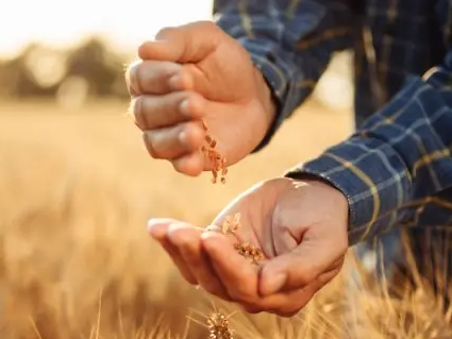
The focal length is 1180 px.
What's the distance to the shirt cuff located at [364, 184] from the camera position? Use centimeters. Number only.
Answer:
104.4
